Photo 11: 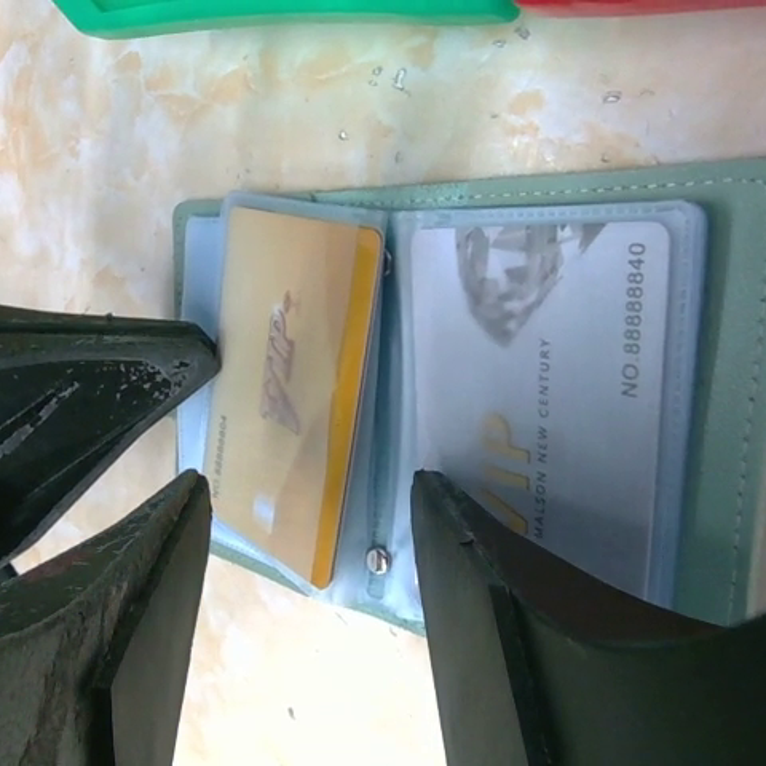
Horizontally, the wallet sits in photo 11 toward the right.
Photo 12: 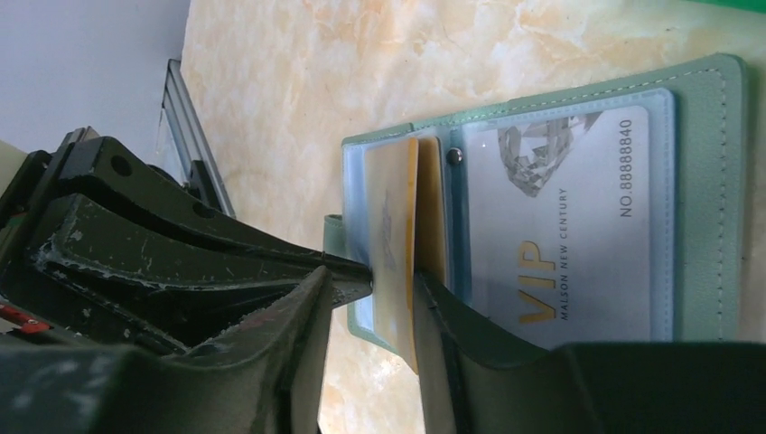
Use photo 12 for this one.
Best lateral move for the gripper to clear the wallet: left.
